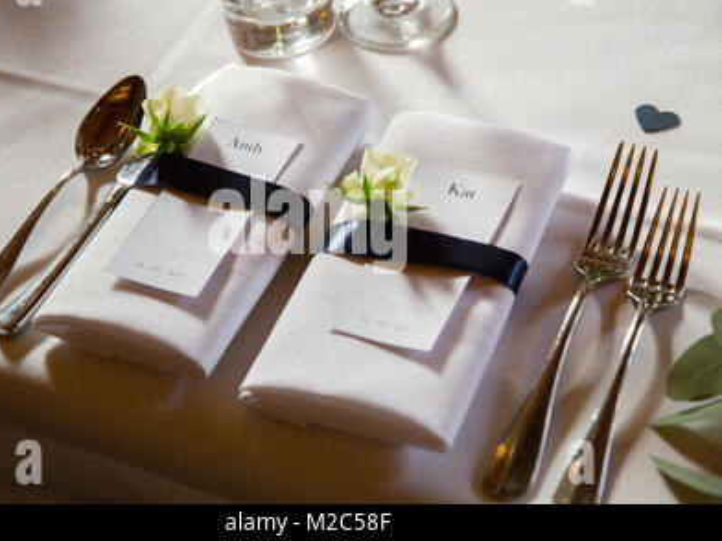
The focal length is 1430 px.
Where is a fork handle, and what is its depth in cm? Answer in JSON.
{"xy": [533, 418], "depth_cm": 64.4}
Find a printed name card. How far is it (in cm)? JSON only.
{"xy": [190, 223], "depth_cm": 70.7}
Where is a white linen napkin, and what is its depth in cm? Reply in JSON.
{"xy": [238, 276], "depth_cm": 68.6}
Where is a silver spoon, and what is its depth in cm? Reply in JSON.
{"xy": [91, 157], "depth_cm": 80.1}
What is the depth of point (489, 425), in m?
0.651
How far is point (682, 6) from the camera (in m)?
0.839
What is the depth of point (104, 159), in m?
0.800
